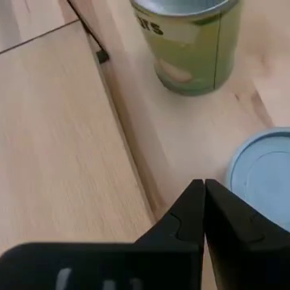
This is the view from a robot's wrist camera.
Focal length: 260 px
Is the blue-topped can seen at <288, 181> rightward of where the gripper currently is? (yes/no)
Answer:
Yes
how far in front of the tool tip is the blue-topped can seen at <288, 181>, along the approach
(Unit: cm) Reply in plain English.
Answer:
Roughly 3.9 centimeters ahead of the tips.
